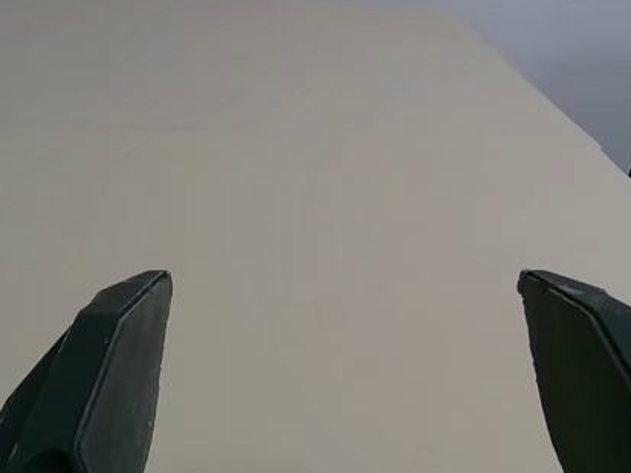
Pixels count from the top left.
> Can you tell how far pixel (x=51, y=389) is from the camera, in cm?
8.0
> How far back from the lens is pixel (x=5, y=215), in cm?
35.1
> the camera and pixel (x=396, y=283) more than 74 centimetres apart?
No.
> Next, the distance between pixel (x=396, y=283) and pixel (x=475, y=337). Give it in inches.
2.1
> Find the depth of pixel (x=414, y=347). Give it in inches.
10.8
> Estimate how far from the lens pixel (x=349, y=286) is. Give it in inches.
12.3
